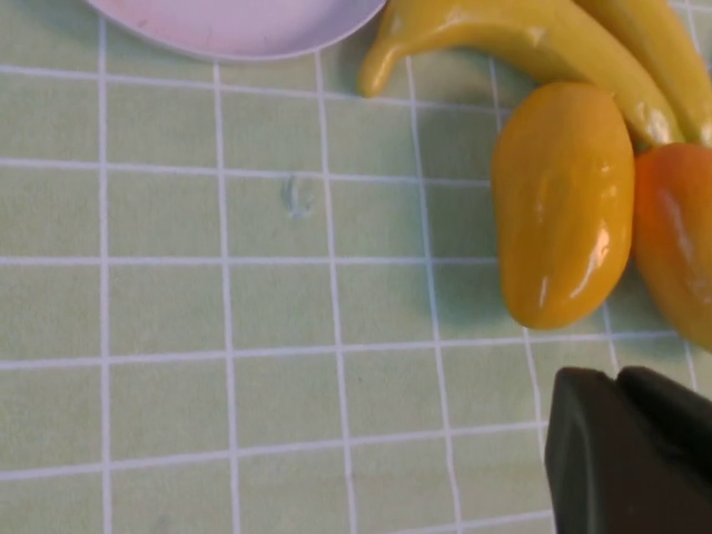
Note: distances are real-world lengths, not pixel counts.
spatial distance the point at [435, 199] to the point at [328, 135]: 6.0 cm
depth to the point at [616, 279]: 29.9 cm
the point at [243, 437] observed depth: 27.4 cm
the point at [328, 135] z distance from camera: 31.6 cm
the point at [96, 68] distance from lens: 28.9 cm
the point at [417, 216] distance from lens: 32.1 cm
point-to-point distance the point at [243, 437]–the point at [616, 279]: 17.6 cm
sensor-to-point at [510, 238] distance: 29.9 cm
